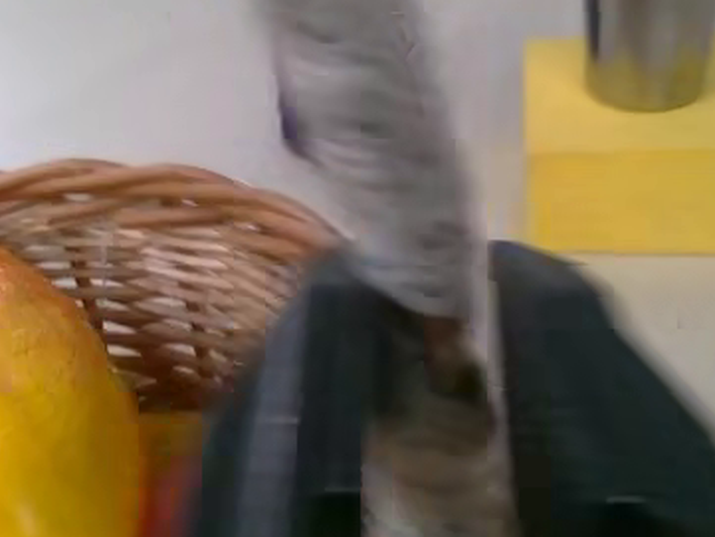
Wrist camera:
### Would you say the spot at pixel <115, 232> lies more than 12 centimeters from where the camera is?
yes

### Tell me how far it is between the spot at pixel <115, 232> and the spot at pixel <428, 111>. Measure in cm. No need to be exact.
16

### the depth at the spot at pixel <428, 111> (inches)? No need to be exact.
3

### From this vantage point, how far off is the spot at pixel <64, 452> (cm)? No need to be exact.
16

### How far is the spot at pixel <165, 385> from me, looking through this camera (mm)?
238

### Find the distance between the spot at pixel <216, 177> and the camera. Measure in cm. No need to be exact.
20

